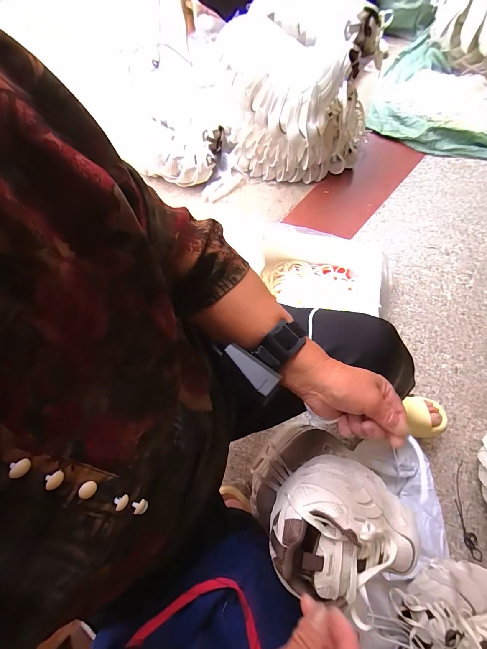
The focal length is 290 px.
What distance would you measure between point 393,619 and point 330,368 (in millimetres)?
759

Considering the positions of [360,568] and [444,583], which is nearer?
[360,568]

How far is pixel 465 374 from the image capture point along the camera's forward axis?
783 mm

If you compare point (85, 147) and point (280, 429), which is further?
point (280, 429)

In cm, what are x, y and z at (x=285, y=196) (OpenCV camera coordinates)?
(16.2, -44.1, 104.9)

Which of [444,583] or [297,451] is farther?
[444,583]

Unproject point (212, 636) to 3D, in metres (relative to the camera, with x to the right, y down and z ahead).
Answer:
(-0.031, 0.345, 0.305)

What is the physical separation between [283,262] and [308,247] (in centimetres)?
8.8

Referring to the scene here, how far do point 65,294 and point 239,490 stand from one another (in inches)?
28.53

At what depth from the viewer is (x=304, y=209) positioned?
101.0 centimetres

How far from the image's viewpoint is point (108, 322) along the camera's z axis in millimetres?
209

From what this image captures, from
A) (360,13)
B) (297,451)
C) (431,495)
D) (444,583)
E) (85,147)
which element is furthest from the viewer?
(360,13)

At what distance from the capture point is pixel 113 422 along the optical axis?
0.214 metres

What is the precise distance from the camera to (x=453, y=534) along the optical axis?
0.671 meters

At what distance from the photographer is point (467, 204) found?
3.041 feet

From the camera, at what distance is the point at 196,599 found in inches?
12.57

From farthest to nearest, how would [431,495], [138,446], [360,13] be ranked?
1. [360,13]
2. [431,495]
3. [138,446]

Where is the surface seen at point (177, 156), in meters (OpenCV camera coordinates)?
(-0.206, -0.564, 1.072)

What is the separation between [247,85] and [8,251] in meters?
0.986

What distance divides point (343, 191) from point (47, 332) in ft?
3.473

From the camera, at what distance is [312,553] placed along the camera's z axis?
12.26 inches

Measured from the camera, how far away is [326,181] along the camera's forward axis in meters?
1.036
